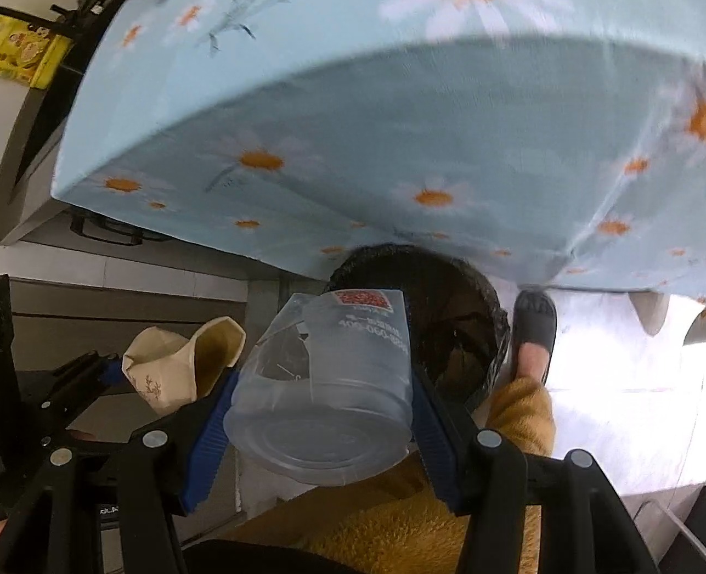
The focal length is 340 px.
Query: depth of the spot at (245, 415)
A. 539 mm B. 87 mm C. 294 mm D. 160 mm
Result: B
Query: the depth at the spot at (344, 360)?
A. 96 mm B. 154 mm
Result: A
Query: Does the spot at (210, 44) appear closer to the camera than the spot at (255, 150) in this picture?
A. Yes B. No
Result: A
